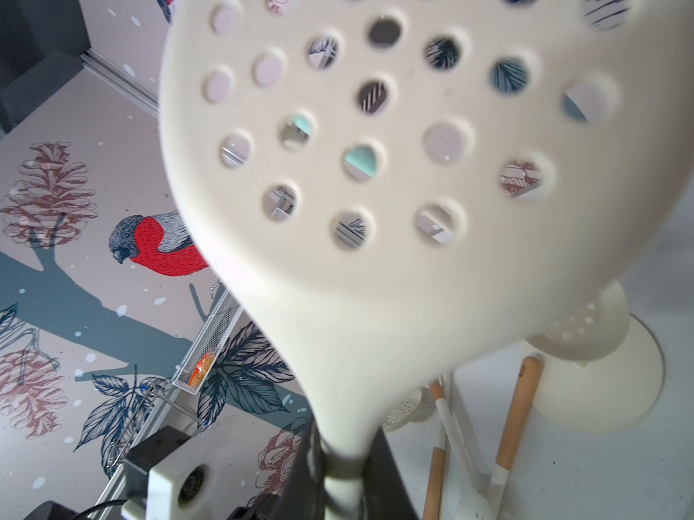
Prompt: Which one is more in the foreground, point (75, 165) or point (68, 400)?
Response: point (68, 400)

Prompt: How far off is point (191, 41) from point (26, 147) (centimeters)?
Response: 92.5 cm

Prompt: Where along the depth axis is point (674, 276), counting from the camera (centimeters)?
Response: 31.4 cm

Prompt: Tell me the distance from the viewpoint to point (47, 129). Report lengths in centimeters.
Response: 66.0 cm

